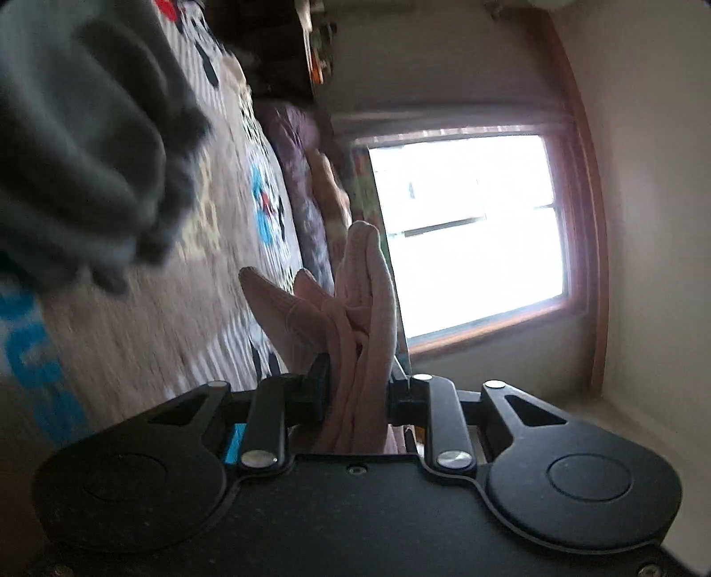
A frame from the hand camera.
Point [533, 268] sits 205.5 cm from the camera.
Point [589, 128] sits 159.9 cm from the camera.
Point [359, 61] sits 154.8 cm from the camera.
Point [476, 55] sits 158.4 cm from the camera.
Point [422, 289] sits 201.0 cm from the camera.
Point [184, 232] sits 29.5 cm from the camera.
